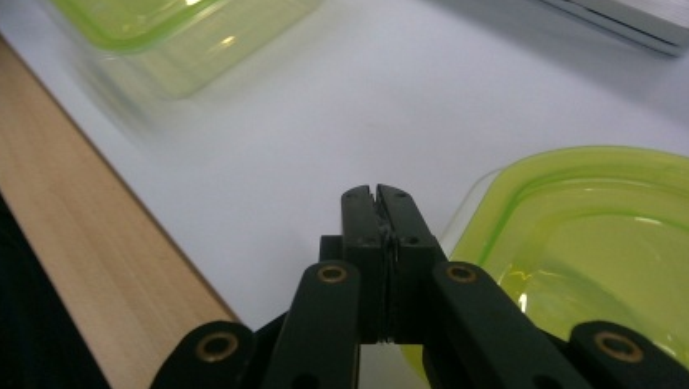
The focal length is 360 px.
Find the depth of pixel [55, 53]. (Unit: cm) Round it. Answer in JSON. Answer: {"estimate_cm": 24}
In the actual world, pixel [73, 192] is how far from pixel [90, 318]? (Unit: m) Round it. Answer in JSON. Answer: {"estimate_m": 0.08}
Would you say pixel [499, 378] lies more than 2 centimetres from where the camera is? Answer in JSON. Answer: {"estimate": true}
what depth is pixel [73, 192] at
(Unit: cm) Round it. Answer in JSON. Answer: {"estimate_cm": 20}
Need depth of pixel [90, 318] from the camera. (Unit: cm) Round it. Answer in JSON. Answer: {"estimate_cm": 17}
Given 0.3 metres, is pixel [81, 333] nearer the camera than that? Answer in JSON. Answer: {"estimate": true}
